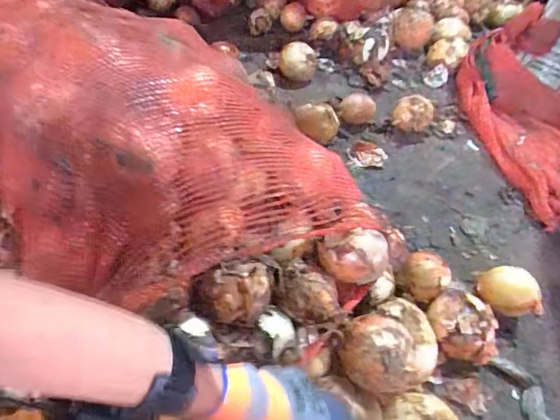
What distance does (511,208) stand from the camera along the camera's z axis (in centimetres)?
84.1

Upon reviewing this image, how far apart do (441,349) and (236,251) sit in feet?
1.08

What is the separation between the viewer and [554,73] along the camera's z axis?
41.80 inches

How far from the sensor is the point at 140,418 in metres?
0.42

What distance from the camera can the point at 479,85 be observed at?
99.2cm

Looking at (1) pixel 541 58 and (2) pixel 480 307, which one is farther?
(1) pixel 541 58

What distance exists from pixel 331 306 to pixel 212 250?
0.17 metres

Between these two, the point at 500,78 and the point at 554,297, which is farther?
the point at 500,78

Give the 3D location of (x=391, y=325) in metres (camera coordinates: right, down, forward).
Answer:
(0.125, 0.133, 0.507)

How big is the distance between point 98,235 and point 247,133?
0.20 m

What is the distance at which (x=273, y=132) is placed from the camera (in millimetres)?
511

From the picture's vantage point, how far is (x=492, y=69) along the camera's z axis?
3.265 feet

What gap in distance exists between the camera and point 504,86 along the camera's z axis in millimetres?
1012

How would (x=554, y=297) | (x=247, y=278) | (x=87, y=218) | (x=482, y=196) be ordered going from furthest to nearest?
1. (x=482, y=196)
2. (x=554, y=297)
3. (x=247, y=278)
4. (x=87, y=218)

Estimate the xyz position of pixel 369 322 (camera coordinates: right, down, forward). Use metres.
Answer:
(0.102, 0.133, 0.513)

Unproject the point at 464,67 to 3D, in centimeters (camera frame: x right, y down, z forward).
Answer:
(41.3, -32.7, 102.7)

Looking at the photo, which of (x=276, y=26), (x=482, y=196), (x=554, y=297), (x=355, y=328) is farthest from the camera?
(x=276, y=26)

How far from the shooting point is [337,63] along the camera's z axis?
104.6cm

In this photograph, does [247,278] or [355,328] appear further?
[355,328]

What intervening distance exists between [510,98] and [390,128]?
31.6 cm

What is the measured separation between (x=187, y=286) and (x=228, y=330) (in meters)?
0.07

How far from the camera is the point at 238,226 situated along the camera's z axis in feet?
1.57

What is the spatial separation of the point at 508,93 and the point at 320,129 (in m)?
0.50
